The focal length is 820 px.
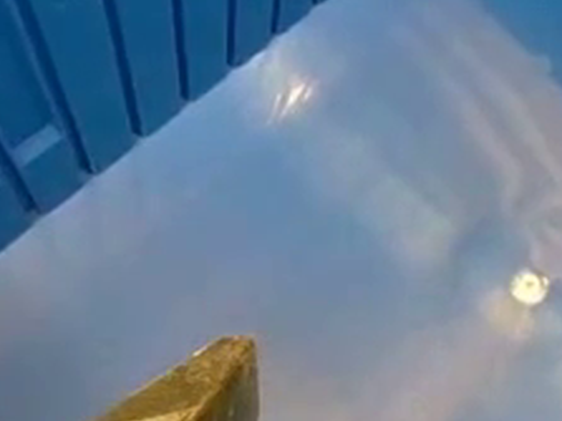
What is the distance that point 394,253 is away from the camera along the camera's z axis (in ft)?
1.134

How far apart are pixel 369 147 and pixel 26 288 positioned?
0.155 metres

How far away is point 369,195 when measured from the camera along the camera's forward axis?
356 millimetres

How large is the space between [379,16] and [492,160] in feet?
0.297

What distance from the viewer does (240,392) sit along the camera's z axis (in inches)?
3.71

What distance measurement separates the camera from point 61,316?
336 millimetres

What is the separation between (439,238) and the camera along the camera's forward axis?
1.142 feet

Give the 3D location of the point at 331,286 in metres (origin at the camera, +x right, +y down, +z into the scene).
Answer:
(0.022, 0.032, 0.340)

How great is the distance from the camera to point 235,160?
36.3 cm

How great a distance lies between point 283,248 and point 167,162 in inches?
2.51

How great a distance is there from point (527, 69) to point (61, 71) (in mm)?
214

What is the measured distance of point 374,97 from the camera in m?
0.375

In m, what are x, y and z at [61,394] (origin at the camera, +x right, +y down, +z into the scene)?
(-0.083, 0.071, 0.324)

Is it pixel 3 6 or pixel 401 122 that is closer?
pixel 3 6

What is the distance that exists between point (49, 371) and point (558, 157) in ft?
0.775

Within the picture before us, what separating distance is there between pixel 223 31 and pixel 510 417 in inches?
7.77

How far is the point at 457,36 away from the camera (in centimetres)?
38.9

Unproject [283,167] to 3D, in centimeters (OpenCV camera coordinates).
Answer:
(0.2, -1.9, 36.1)

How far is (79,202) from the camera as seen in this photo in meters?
0.355
